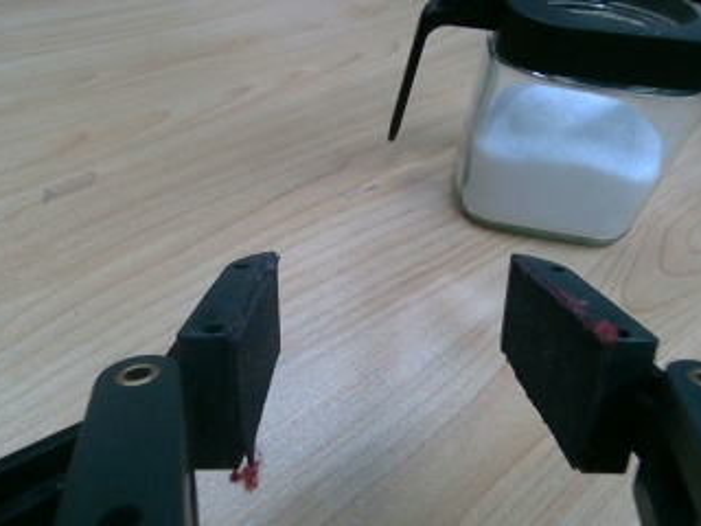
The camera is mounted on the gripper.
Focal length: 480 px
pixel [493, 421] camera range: 5.5 inches
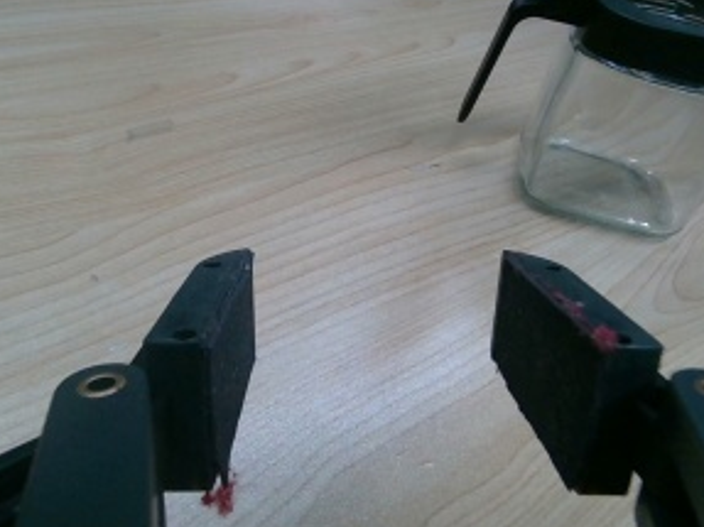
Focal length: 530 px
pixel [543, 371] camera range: 3.4 inches
